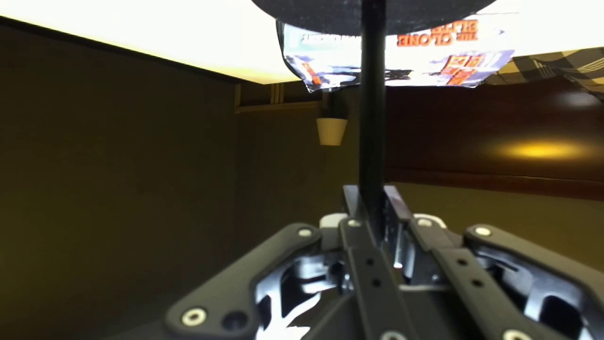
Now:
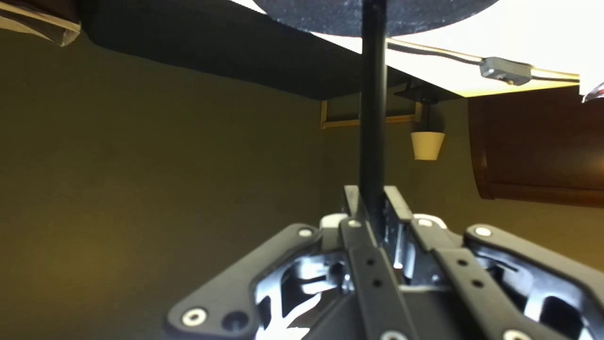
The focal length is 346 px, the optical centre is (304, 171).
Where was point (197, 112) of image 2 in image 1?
[88, 92]
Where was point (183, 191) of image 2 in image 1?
[73, 179]
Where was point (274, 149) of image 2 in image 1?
[183, 134]
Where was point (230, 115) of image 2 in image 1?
[130, 97]
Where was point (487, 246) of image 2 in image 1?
on the gripper
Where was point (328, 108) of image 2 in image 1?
[241, 92]
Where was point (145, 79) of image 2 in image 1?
[18, 53]
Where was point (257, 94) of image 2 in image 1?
[161, 75]
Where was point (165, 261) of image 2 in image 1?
[54, 256]
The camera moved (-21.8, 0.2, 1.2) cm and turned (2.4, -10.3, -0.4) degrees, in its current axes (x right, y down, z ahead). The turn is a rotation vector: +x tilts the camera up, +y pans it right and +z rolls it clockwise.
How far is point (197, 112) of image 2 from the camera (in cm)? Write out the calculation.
In image 1: (88, 92)
Lens distortion: small
Corrected for the turn = (88, 92) rotated by (-2.4, 10.3, 0.4) degrees = (168, 112)
Parallax in x = 168 - 197 = -29 px
Pixels from centre = 168 - 304 = -136 px
Depth = (focal length * move right - pixels from centre * move ahead) / parallax = (346 * (-21.8) - (-136) * 1.2) / (-29) = (-7542.8 - (-163.2)) / (-29) = -7379.6 / (-29) = 254.5 cm
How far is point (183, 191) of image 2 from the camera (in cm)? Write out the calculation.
In image 1: (73, 179)
Lens distortion: small
Corrected for the turn = (73, 179) rotated by (-2.4, 10.3, 0.4) degrees = (154, 191)
Parallax in x = 154 - 183 = -29 px
Pixels from centre = 154 - 304 = -150 px
Depth = (focal length * move right - pixels from centre * move ahead) / parallax = (346 * (-21.8) - (-150) * 1.2) / (-29) = (-7542.8 - (-180)) / (-29) = -7362.8 / (-29) = 253.9 cm
